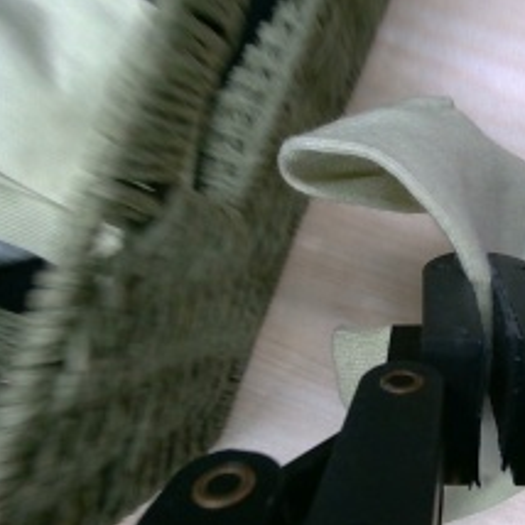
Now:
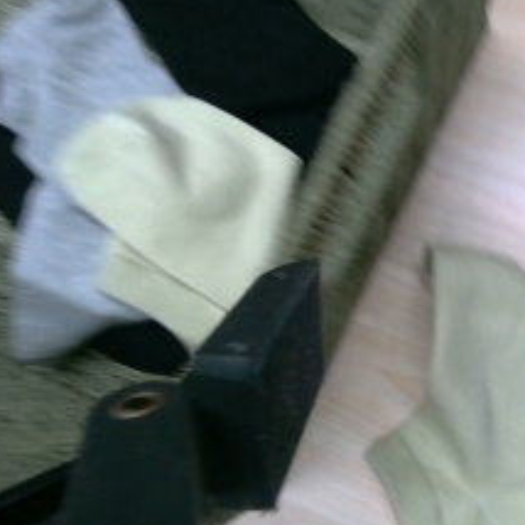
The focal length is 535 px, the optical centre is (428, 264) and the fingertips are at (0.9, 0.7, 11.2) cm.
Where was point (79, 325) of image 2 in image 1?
out of view
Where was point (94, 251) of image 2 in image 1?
out of view
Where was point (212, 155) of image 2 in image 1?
[83, 33]
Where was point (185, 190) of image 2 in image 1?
[49, 83]
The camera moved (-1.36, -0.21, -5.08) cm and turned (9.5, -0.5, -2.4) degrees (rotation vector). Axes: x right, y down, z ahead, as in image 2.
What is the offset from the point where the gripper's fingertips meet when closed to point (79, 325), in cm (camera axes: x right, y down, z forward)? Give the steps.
Same point in image 1: out of view, so can't triangulate
Depth ≈ 23.0 cm
Right of the camera = (x - centre x) * depth / focal length = (79 - 428) * 23.0 / 535 = -15.0 cm
Down from the camera = (y - centre y) * depth / focal length = (325 - 264) * 23.0 / 535 = 2.6 cm
Offset = (right, down, depth) - fingertips = (-15.0, 2.6, 23.0) - (0.9, 0.7, 11.2) = (-15.9, 1.9, 11.8) cm
Between the fingers? no
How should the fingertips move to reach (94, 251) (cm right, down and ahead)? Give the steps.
Same point in image 1: out of view, so can't triangulate
Depth ≈ 23.2 cm
Right of the camera = (x - centre x) * depth / focal length = (94 - 428) * 23.2 / 535 = -14.5 cm
Down from the camera = (y - centre y) * depth / focal length = (251 - 264) * 23.2 / 535 = -0.6 cm
Offset = (right, down, depth) - fingertips = (-14.5, -0.6, 23.2) - (0.9, 0.7, 11.2) = (-15.4, -1.3, 12.0) cm
Between the fingers? no
